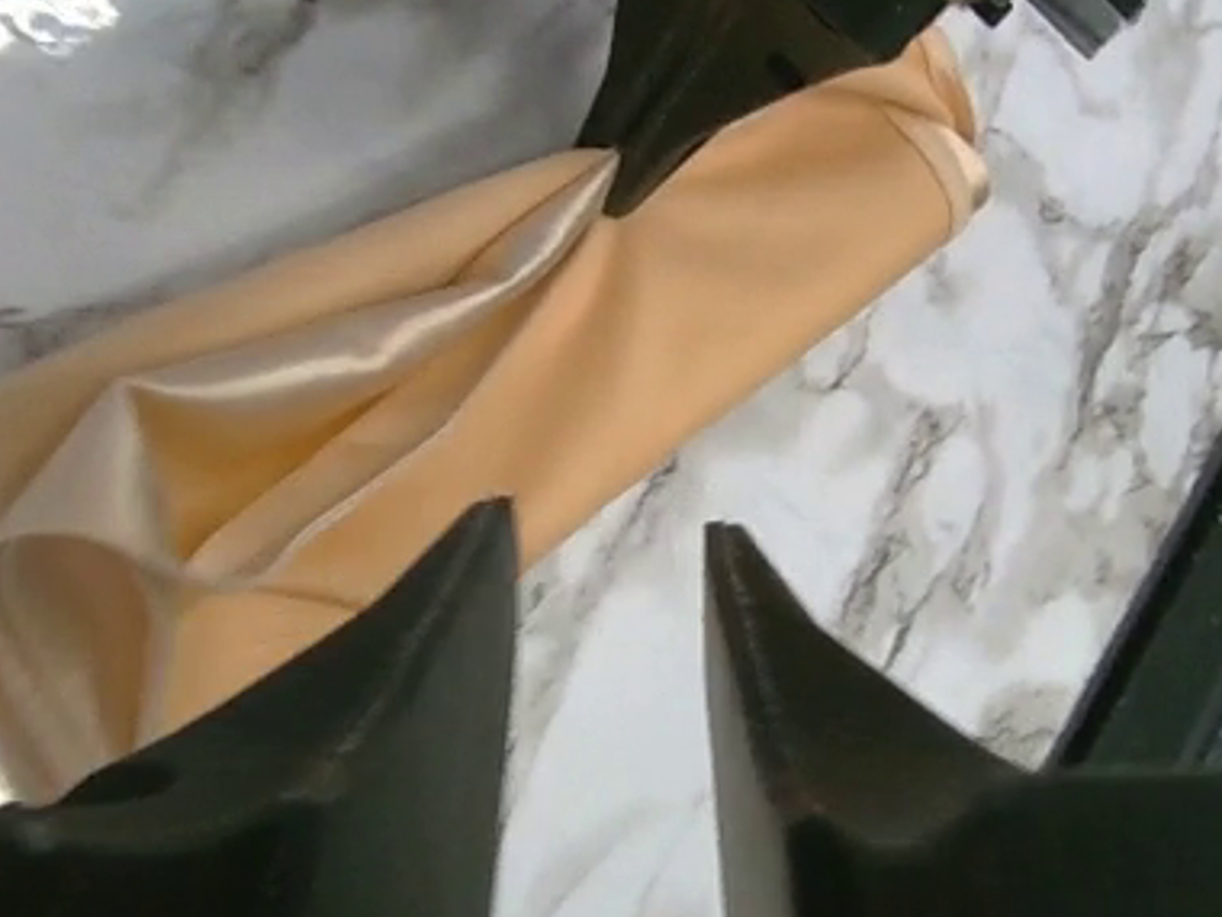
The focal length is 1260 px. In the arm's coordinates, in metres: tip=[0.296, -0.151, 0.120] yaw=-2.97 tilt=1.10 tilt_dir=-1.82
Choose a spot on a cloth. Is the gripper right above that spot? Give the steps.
Cloth: at (133, 522)
Going straight down, the gripper lands at: (335, 533)
Offset right in the image: about -0.036 m
Offset up in the image: about 0.003 m
Image right, in the arm's axes = (cos(yaw), sin(yaw)) = (cos(-2.97), sin(-2.97)) = (-0.985, -0.171)
Image up, in the arm's axes = (-sin(yaw), cos(yaw)) = (0.171, -0.985)
Move = offset right * image right + offset up * image up = -0.036 * (-0.985, -0.171) + 0.003 * (0.171, -0.985) = (0.036, 0.003) m
Goal = tip + move = (0.296, -0.151) + (0.036, 0.003) = (0.332, -0.148) m
Length of the move = sqrt(0.036^2 + 0.003^2) = 0.036 m
Lined up (within 0.02 m)? 0.036 >= 0.02, so no
